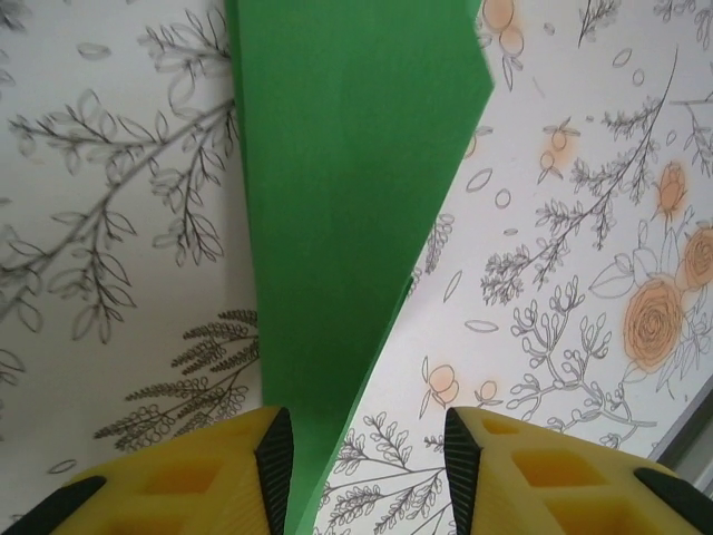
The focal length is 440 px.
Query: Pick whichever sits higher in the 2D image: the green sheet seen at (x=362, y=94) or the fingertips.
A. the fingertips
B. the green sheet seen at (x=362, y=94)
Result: B. the green sheet seen at (x=362, y=94)
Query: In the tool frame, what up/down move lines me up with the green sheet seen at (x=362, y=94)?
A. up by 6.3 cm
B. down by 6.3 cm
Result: A. up by 6.3 cm
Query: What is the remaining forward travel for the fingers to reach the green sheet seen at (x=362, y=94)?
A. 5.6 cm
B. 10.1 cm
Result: A. 5.6 cm
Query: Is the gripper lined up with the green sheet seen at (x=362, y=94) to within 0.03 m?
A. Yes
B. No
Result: B. No
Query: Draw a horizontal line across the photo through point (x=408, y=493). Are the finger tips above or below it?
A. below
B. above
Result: B. above
